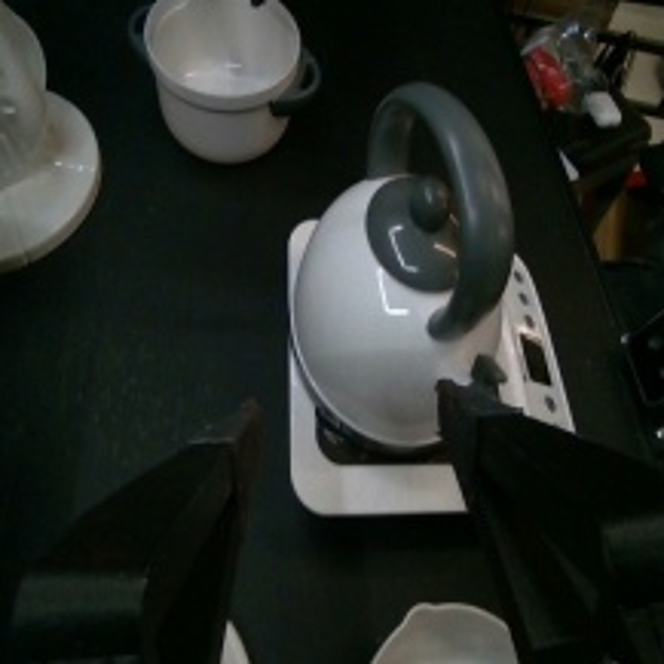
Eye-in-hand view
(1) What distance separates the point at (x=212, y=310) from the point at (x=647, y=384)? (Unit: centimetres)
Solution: ~30.9 cm
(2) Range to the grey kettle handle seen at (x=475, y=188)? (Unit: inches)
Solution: Its depth is about 7.4 in.
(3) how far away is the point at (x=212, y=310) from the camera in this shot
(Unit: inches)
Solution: It's roughly 12.8 in from the lens.
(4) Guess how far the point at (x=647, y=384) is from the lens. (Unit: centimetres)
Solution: Roughly 33.6 cm from the viewpoint.
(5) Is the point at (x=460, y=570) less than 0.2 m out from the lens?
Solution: no
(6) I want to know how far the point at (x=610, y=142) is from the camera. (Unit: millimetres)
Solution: Around 761 mm.
